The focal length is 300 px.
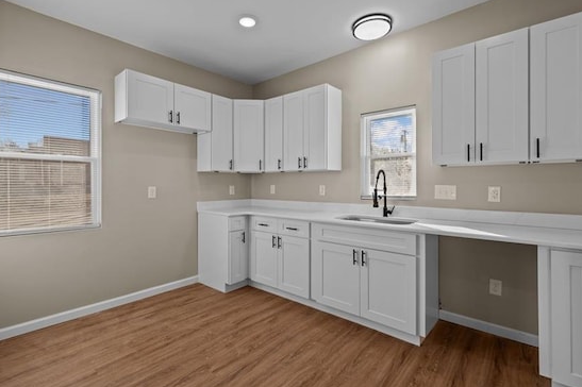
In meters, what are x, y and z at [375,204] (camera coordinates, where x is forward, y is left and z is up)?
(3.15, -0.86, -0.11)

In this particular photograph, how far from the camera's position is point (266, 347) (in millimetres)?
2445

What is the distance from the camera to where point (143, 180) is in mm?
3420

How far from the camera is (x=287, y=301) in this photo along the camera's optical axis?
3344 mm

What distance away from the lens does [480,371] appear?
83.8 inches

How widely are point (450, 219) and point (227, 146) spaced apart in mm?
2699

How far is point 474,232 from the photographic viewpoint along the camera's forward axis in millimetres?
2202

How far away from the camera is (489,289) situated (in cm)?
262

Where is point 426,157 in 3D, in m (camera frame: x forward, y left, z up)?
(2.92, -1.30, 0.35)

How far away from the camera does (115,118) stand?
10.3 ft

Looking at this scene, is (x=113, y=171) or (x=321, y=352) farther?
(x=113, y=171)

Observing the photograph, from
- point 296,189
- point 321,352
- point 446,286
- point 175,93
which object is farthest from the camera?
point 296,189

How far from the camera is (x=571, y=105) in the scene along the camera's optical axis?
1969mm

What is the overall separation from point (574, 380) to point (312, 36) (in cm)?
336

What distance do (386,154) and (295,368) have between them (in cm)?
220

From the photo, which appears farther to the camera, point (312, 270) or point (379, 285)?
point (312, 270)

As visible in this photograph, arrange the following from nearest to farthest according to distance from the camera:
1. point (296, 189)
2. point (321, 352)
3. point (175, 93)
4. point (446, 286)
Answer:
1. point (321, 352)
2. point (446, 286)
3. point (175, 93)
4. point (296, 189)

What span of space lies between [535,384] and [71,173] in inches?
159

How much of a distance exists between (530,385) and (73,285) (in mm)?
3713

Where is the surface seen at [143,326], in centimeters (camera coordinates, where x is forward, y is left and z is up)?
(278, 133, -120)

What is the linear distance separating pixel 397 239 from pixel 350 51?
7.35ft

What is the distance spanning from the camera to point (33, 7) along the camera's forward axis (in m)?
2.58

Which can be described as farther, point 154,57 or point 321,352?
point 154,57
